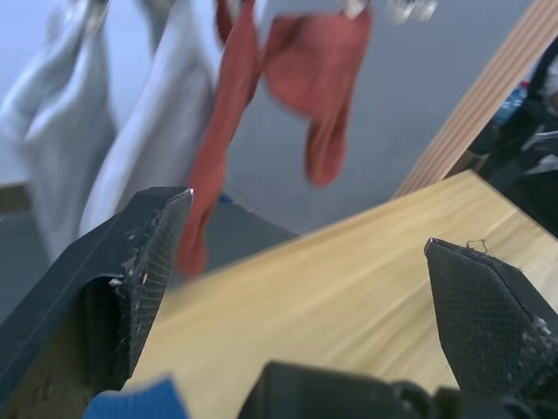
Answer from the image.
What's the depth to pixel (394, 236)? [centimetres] The camera is 40.7 cm from pixel (394, 236).
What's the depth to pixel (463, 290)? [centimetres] The camera is 8.7 cm from pixel (463, 290).
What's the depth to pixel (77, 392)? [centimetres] The camera is 6.4 cm from pixel (77, 392).
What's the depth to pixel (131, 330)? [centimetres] The camera is 6.7 cm from pixel (131, 330).
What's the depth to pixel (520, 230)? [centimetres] The camera is 48.3 cm from pixel (520, 230).
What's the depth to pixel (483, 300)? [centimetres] The camera is 7.9 cm from pixel (483, 300).
